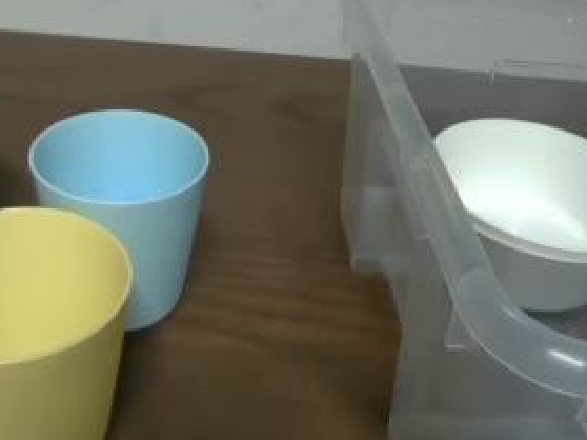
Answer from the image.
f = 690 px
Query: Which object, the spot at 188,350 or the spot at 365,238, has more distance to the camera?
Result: Depth comparison of the spot at 188,350 and the spot at 365,238: the farther is the spot at 365,238.
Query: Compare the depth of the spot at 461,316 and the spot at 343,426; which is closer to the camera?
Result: Between the spot at 461,316 and the spot at 343,426, the one that comes first in depth is the spot at 461,316.
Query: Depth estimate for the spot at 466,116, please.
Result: The camera sees the spot at 466,116 at a depth of 41.1 centimeters.
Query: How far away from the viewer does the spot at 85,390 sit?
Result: From the viewpoint of this photo, the spot at 85,390 is 23.8 centimeters away.
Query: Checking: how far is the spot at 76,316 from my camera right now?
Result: The depth at the spot at 76,316 is 27.3 centimeters.
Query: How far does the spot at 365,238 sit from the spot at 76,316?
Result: The direct distance between the spot at 76,316 and the spot at 365,238 works out to 16.6 centimeters.
